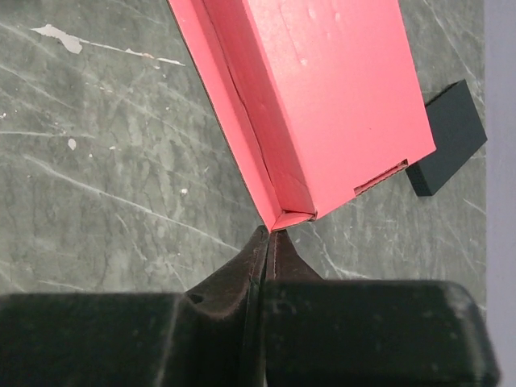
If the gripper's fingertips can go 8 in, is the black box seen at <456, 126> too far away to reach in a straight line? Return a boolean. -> True
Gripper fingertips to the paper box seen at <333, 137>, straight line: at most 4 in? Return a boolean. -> True
